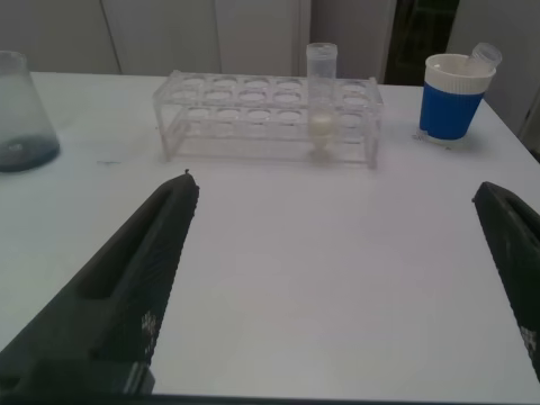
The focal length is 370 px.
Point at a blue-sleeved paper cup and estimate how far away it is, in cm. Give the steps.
Pixel: (455, 90)
Edges: (452, 140), (462, 55)
Span in the image = sqrt((462 - 452)**2 + (140 - 55)**2) = 86 px
Real span ~ 10.3 cm
Distance from the camera = focal length * real span / span in the image = 370 * 10.3 / 86 = 44.3 cm
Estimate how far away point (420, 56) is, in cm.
282.9
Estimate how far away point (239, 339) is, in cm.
25.0
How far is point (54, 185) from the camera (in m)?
0.373
